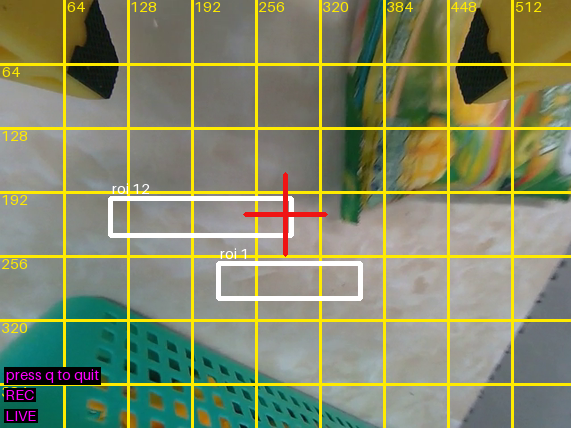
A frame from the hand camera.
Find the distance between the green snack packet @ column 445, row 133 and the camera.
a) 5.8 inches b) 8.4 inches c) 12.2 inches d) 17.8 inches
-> a
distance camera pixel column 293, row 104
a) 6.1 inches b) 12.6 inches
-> a
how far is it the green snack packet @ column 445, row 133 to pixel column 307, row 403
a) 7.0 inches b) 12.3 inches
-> a
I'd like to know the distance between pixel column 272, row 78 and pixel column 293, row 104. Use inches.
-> 0.6 inches
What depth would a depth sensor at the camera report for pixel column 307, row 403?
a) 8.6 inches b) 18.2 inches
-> a
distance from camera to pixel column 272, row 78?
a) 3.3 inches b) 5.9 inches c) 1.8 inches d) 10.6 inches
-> b
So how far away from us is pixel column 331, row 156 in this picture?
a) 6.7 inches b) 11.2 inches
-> a
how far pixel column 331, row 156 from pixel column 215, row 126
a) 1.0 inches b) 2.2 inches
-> b
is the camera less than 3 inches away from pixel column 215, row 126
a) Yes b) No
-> b
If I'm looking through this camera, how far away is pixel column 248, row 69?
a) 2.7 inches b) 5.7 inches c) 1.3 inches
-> b
